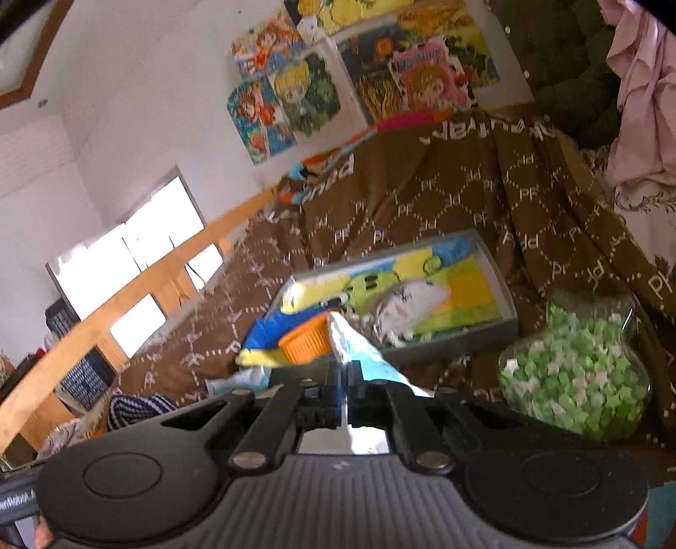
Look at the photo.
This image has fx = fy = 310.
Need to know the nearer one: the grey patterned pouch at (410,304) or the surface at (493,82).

The grey patterned pouch at (410,304).

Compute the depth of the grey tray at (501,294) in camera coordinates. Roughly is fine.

35 centimetres.

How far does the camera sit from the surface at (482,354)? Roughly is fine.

31 centimetres.

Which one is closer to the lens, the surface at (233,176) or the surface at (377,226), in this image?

The surface at (377,226).

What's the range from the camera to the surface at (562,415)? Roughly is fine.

17 centimetres.

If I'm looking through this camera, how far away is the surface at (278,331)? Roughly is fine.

50 centimetres.

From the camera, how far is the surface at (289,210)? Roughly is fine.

95 centimetres.

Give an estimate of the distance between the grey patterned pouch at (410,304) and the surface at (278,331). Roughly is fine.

22 centimetres.

